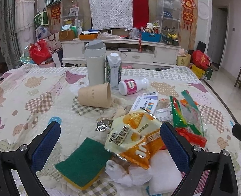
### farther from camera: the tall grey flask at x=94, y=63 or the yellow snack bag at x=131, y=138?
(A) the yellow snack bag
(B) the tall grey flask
B

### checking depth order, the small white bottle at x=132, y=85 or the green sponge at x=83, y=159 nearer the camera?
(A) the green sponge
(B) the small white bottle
A

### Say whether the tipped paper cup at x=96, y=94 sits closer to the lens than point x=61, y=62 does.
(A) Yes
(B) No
A

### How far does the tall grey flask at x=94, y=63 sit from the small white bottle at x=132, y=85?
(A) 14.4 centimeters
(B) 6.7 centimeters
A

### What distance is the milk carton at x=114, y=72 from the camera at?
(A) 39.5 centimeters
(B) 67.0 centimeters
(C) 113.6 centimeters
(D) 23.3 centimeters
A

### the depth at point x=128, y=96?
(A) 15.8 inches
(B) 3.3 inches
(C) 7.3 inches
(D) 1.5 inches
A

